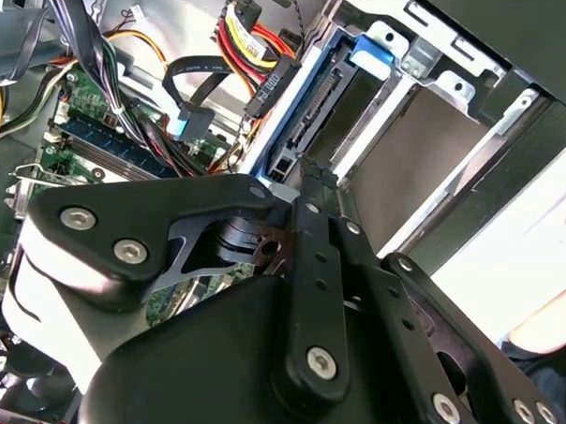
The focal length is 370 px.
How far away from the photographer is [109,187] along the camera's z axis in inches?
3.29

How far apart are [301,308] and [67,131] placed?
285mm

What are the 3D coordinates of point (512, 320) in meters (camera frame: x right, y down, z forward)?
(0.271, 0.129, 0.438)

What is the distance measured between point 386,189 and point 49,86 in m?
0.27

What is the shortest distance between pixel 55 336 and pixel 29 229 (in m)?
0.02

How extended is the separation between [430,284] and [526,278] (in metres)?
0.37

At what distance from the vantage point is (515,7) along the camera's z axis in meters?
0.12

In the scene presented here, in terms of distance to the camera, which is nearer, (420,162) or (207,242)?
(207,242)

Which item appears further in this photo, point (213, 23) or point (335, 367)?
point (213, 23)

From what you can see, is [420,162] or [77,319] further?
[420,162]

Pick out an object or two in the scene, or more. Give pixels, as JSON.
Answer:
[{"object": "blue-tipped cable", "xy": [178, 126]}]

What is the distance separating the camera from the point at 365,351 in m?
0.08

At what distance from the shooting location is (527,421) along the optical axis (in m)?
0.08

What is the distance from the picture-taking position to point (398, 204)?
234 millimetres

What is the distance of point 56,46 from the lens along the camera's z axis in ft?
0.84

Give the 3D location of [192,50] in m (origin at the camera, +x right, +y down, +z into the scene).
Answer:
(-0.072, -0.129, 0.293)

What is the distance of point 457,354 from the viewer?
0.318ft

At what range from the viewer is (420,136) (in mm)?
248
